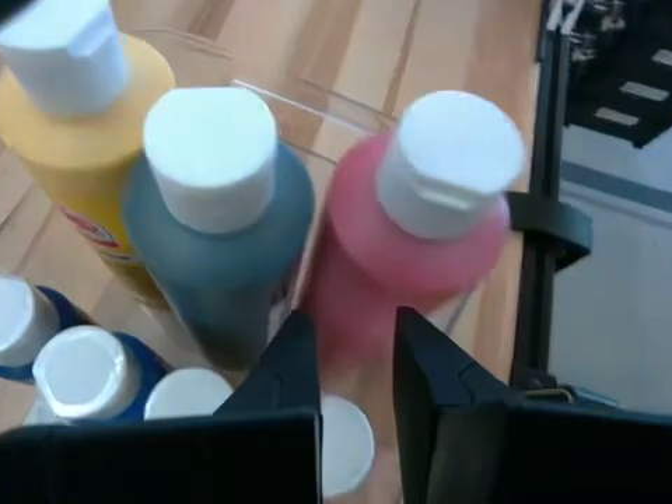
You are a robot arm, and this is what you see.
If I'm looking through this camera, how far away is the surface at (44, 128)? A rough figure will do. 11 cm
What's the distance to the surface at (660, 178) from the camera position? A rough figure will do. 155 cm
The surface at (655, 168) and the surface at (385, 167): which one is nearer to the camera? the surface at (385, 167)
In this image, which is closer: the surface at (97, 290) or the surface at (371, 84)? the surface at (97, 290)
